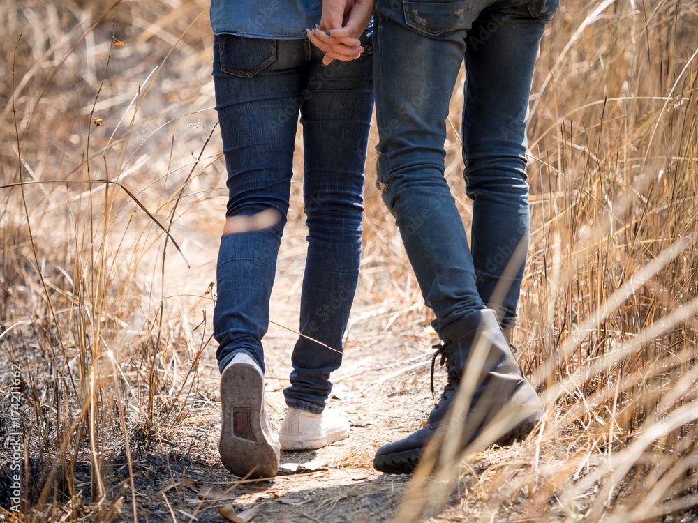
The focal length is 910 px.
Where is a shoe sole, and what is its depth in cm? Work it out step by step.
Pixel: (415, 455)
Endpoints: (375, 468), (537, 423)
Apparent span = sqrt((537 - 375)^2 + (468 - 423)^2) = 168 px
True span: about 31.0 cm
Depth = focal length * true span / apparent span = 910 * 31.0 / 168 = 167.9 cm
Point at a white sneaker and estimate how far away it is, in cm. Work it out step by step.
Pixel: (246, 420)
Endpoints: (238, 353), (253, 476)
Apparent span = sqrt((253 - 238)^2 + (476 - 353)^2) = 124 px
True span: about 23.3 cm
Depth = focal length * true span / apparent span = 910 * 23.3 / 124 = 171.0 cm
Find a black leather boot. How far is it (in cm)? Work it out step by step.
Pixel: (484, 397)
Endpoints: (407, 473), (509, 346)
Apparent span = sqrt((509 - 407)^2 + (473 - 346)^2) = 163 px
True span: about 29.6 cm
Depth = focal length * true span / apparent span = 910 * 29.6 / 163 = 165.3 cm
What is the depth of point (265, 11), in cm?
181.1
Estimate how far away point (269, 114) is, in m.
1.854
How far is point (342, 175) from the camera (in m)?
1.949
